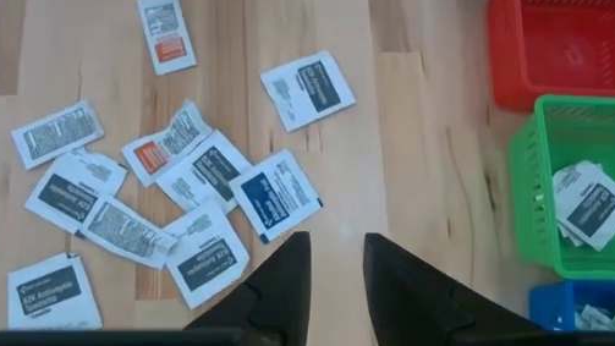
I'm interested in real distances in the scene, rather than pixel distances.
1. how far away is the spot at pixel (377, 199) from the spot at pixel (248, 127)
10.7 cm
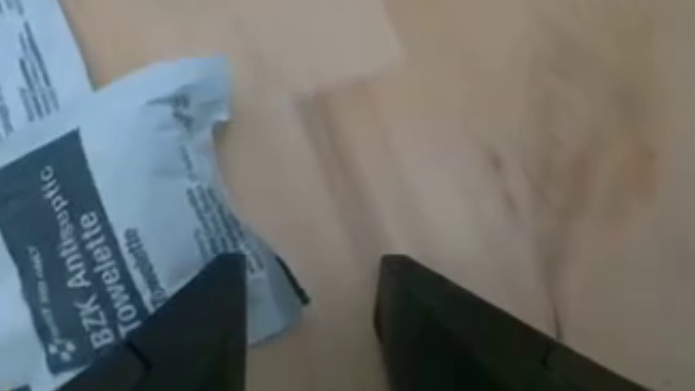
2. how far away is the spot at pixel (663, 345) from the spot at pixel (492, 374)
3.8 cm
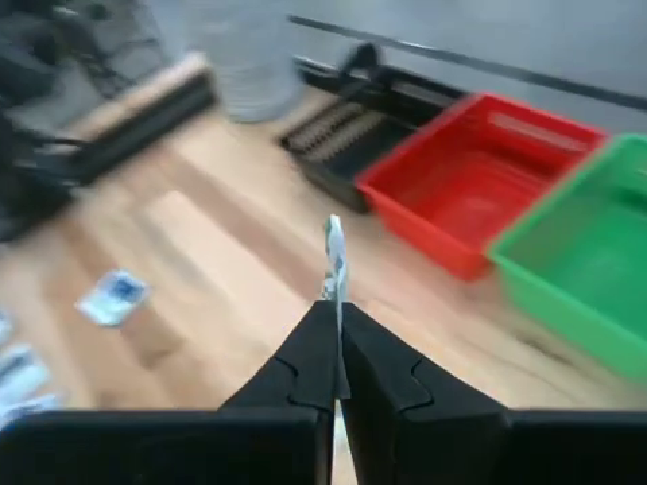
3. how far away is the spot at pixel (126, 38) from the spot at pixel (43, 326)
313.3 cm
